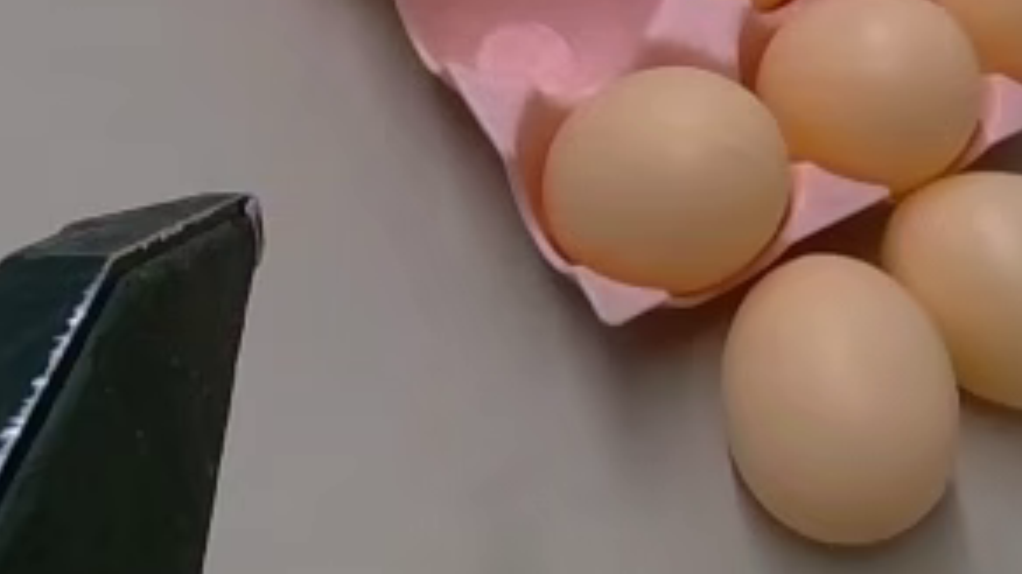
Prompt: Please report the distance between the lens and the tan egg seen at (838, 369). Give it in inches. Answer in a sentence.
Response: The tan egg seen at (838, 369) sits 8.4 inches from the camera.

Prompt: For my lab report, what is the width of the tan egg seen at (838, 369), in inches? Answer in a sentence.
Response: The physical width of the tan egg seen at (838, 369) comes out to 1.4 inches.

